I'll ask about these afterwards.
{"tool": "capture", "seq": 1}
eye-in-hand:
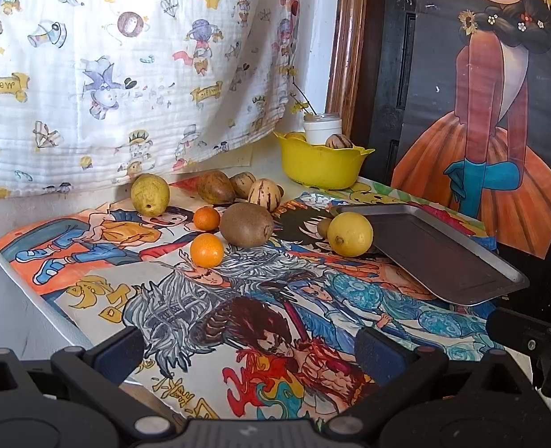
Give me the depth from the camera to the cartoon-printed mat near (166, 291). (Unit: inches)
10.1 inches
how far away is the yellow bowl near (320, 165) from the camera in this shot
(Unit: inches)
25.7 inches
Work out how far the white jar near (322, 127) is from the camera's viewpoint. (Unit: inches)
25.9 inches
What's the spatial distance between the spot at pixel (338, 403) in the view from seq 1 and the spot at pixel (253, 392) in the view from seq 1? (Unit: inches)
2.2 inches
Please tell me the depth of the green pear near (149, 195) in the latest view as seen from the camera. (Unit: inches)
15.7 inches
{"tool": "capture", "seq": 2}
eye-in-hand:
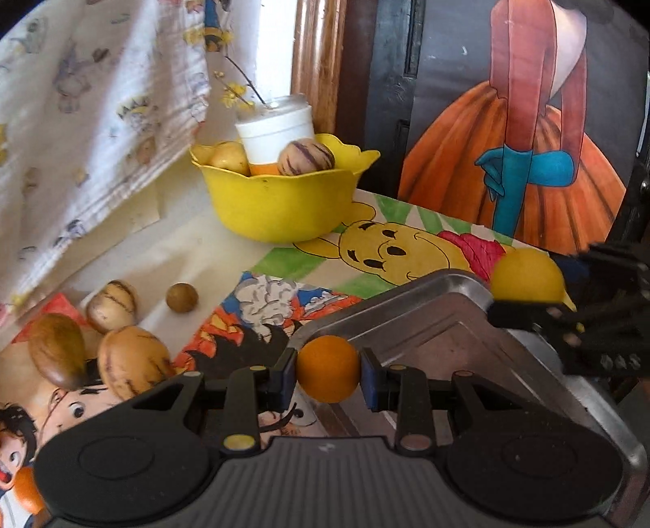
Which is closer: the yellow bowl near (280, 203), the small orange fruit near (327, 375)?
the small orange fruit
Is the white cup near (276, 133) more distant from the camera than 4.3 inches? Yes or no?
yes
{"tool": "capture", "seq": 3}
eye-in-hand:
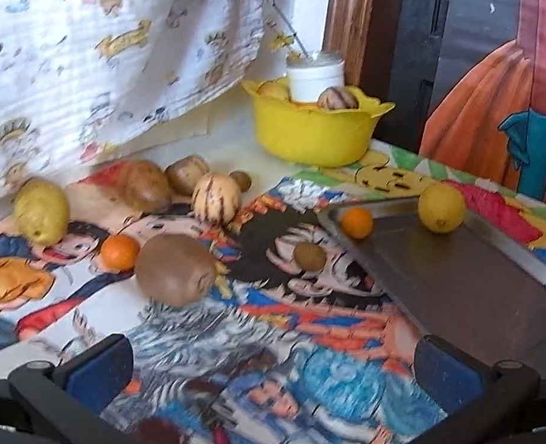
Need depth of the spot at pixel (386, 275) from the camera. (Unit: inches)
15.4 inches
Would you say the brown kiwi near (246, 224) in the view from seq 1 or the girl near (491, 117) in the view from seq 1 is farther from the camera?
the girl
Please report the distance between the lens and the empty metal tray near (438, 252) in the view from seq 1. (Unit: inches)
17.8 inches
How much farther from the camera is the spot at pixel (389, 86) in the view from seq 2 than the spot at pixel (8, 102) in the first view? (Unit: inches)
12.0 inches
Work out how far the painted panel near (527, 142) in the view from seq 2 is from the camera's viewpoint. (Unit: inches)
19.8 inches
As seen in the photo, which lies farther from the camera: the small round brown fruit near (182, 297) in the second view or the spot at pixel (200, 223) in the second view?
the spot at pixel (200, 223) in the second view
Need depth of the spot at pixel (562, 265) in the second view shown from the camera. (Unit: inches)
6.8 inches
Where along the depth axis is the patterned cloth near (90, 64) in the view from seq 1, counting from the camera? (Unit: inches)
11.7 inches
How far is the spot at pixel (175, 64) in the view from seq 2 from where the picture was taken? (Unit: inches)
9.0 inches
